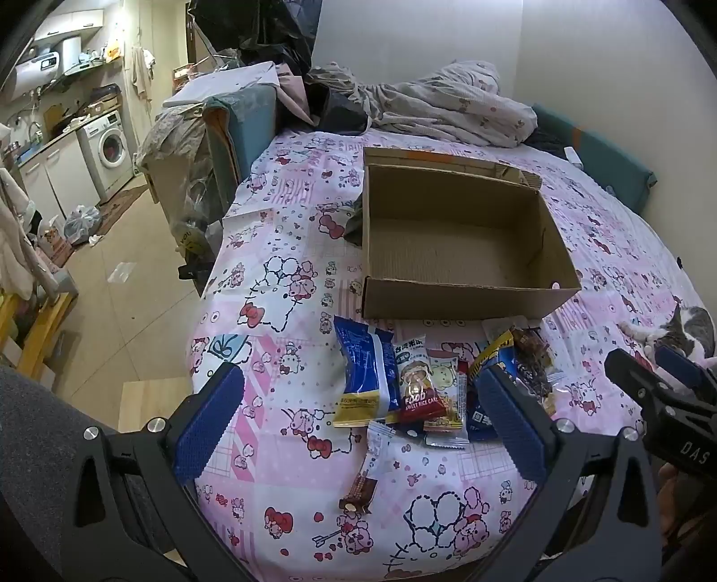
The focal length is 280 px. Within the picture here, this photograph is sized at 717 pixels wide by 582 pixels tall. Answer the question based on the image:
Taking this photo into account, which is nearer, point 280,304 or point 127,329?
point 280,304

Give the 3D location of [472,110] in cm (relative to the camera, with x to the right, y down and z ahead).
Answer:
(45.4, -70.9, 87.8)

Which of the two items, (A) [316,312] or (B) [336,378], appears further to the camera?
(A) [316,312]

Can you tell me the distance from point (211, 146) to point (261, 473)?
1.984ft

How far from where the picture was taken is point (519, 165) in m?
0.798

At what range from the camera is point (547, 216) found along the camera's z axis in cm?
33.6

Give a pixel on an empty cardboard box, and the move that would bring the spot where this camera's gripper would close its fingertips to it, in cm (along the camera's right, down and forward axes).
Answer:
[457,233], offset (15.9, -12.2, 29.5)

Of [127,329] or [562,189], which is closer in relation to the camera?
[562,189]

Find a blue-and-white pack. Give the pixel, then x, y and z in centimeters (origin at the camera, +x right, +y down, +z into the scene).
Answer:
(365, 376), at (0.5, 8.2, 24.4)

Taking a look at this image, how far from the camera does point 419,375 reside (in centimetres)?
25.6

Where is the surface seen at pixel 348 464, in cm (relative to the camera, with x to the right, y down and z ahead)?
(-1.1, 16.0, 21.3)

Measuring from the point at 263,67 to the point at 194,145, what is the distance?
0.449 m

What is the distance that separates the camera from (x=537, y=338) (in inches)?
11.38

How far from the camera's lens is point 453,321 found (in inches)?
13.61

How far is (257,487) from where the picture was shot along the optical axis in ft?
0.616

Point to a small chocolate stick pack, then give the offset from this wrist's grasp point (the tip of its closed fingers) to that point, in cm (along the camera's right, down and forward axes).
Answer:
(365,470), offset (0.5, 11.8, 6.2)

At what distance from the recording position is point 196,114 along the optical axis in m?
0.594

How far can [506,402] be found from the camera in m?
0.080

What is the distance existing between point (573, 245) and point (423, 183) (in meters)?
0.387

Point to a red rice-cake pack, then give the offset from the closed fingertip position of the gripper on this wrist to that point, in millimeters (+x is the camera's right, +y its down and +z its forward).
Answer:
(415, 385), offset (53, 60, 119)

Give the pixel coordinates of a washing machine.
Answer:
(110, 146)

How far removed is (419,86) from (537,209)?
96.9cm
